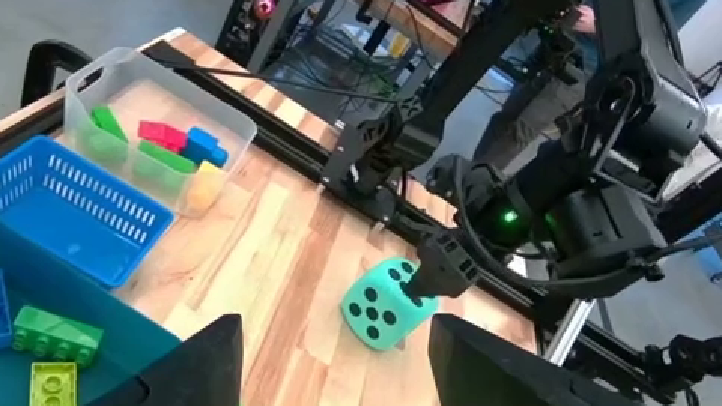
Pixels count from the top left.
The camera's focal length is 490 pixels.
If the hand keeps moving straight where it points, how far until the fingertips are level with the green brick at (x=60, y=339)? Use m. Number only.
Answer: 0.232
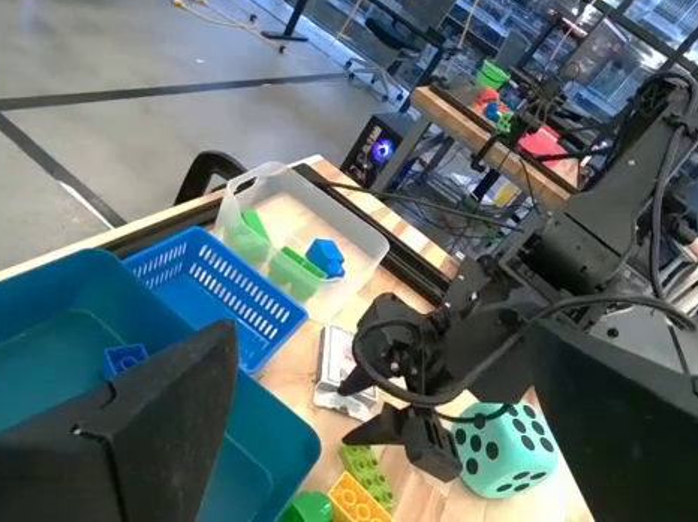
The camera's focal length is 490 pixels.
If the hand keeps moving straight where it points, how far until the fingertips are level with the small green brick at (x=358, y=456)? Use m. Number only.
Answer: 0.268
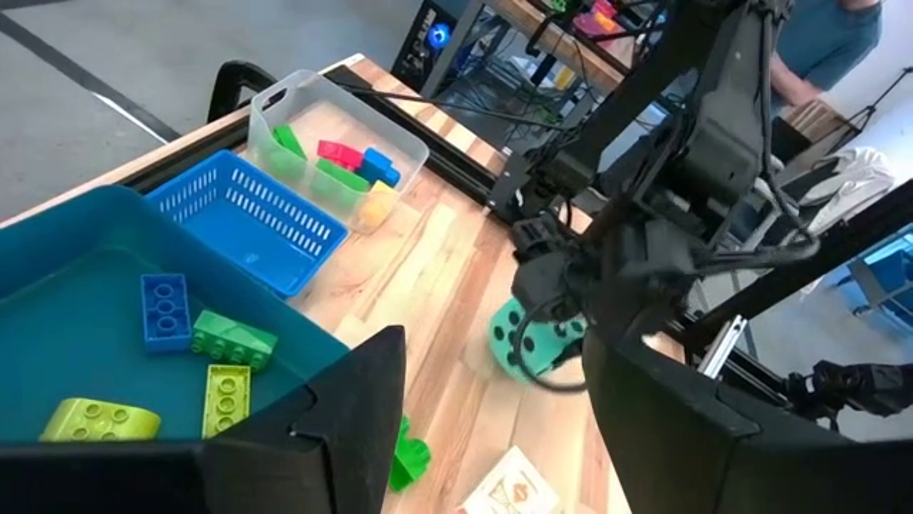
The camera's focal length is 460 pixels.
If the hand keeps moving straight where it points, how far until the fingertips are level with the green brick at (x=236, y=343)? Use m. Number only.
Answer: 0.234
